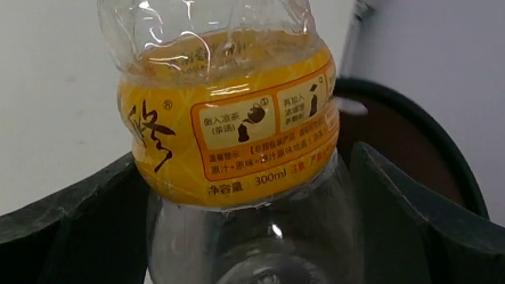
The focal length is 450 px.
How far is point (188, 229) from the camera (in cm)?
11.4
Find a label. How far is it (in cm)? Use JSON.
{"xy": [237, 140], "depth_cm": 9.3}
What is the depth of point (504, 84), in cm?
38.8
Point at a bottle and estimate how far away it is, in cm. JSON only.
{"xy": [227, 108], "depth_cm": 9.1}
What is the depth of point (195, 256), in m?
0.118
